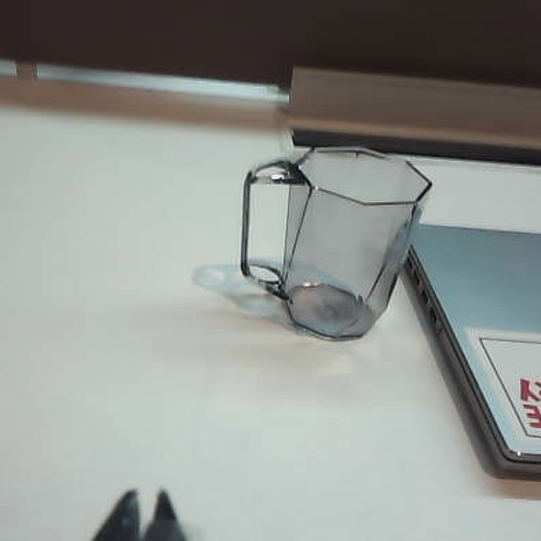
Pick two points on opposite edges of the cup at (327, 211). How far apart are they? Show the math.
Actual span ≈ 11.6 cm
Endpoints: (290, 318), (350, 147)
Apparent span = √((350 - 290)² + (318 - 147)²) = 181 px
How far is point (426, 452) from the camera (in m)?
0.329
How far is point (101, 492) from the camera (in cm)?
29.5
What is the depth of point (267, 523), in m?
0.287
